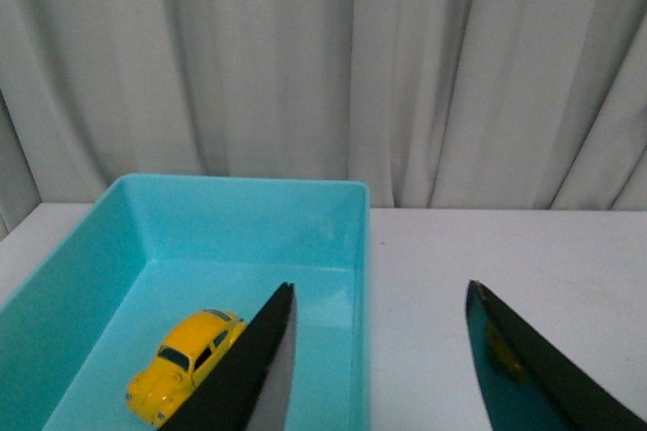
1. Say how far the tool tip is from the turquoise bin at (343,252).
That's about 38.4 centimetres.
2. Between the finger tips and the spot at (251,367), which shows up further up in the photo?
The finger tips are further up in the photo.
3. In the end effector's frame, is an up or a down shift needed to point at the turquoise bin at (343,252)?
Shift down.
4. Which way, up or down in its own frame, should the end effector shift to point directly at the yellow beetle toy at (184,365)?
You'd move down.
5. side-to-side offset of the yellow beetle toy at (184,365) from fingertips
11.6 centimetres left, approximately.
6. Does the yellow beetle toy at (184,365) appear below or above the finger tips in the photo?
The yellow beetle toy at (184,365) appears below the finger tips in the photo.
